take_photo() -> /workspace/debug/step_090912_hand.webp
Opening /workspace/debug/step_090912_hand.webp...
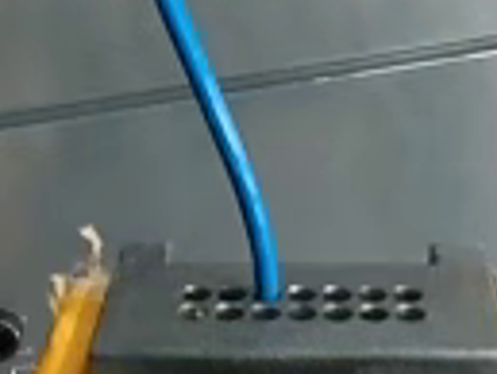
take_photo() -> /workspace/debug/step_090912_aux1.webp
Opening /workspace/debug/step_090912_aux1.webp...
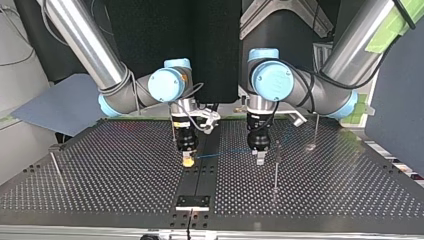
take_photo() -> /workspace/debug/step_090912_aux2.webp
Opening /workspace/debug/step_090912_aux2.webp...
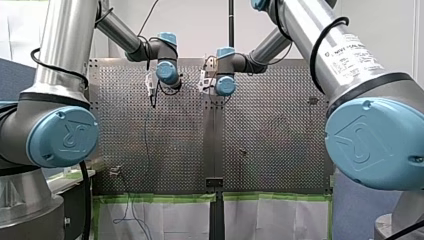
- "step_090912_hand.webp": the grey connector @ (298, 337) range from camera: 11.4 centimeters
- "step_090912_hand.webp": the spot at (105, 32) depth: 22.6 centimeters
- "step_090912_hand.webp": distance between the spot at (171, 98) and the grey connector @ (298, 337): 12.3 centimeters
